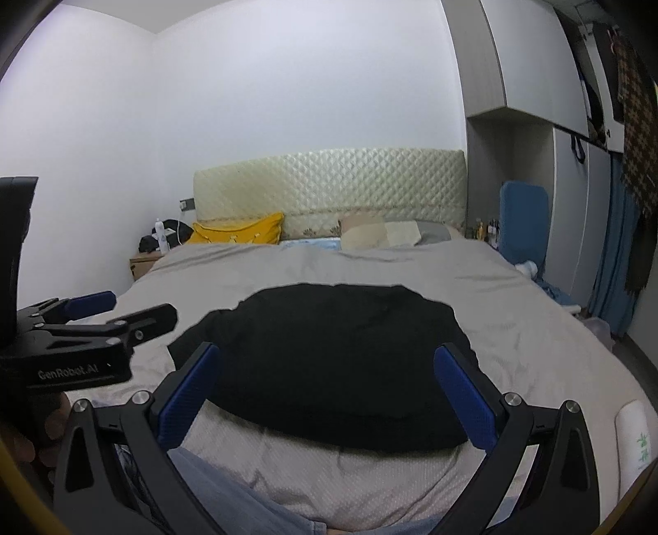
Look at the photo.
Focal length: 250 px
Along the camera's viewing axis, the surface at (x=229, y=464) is 289 millimetres out.
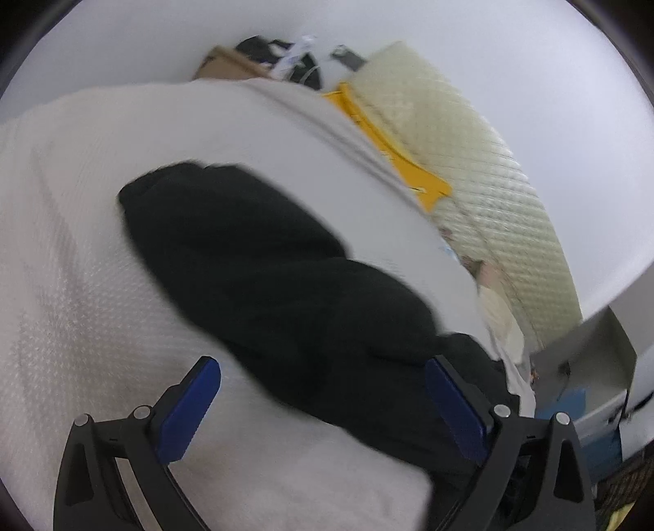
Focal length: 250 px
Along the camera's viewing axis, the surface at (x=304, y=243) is 193 millimetres out.
